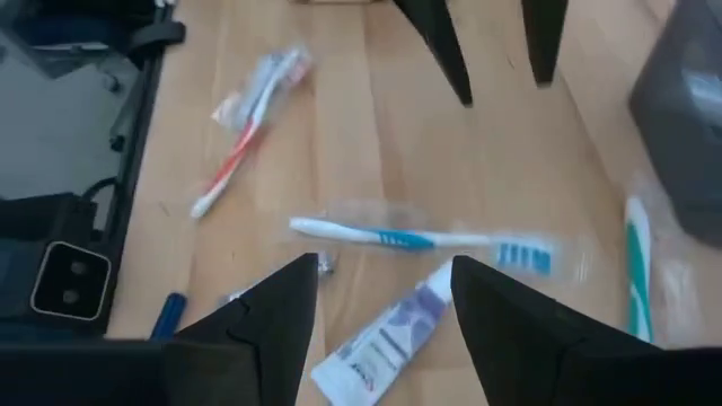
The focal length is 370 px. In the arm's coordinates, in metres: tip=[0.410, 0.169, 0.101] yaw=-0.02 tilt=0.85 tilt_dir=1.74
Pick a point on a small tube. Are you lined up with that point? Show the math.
Small tube: at (378, 345)
Where the gripper would land if lowered vertically: (414, 321)
Gap right in the picture ~ -0.021 m
Gap up in the picture ~ -0.011 m
Picture right, in the arm's axes = (cos(yaw), sin(yaw)) = (cos(-0.02), sin(-0.02)) = (1.000, -0.020)
Picture up, in the arm's axes = (-sin(yaw), cos(yaw)) = (0.020, 1.000)
Move = gap right * picture right + gap up * picture up = -0.021 * (1.000, -0.020) + (-0.011) * (0.020, 1.000) = (-0.021, -0.011) m
Target = tip + move = (0.410, 0.169) + (-0.021, -0.011) = (0.389, 0.158) m
Distance to move = sqrt((-0.021)**2 + (-0.011)**2) = 0.024 m
Lined up (within 0.02 m)? 0.024 >= 0.02, so no
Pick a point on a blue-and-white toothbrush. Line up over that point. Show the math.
Blue-and-white toothbrush: at (423, 239)
Where the gripper would land if lowered vertically: (414, 321)
Gap right in the picture ~ 0.008 m
Gap up in the picture ~ 0.047 m
Picture right, in the arm's axes = (cos(yaw), sin(yaw)) = (cos(-0.02), sin(-0.02)) = (1.000, -0.020)
Picture up, in the arm's axes = (-sin(yaw), cos(yaw)) = (0.020, 1.000)
Move = gap right * picture right + gap up * picture up = 0.008 * (1.000, -0.020) + 0.047 * (0.020, 1.000) = (0.009, 0.047) m
Target = tip + move = (0.410, 0.169) + (0.009, 0.047) = (0.419, 0.216) m
Distance to move = sqrt(0.009**2 + 0.047**2) = 0.048 m
Lined up before moving (within 0.02 m)? 0.048 >= 0.02, so no
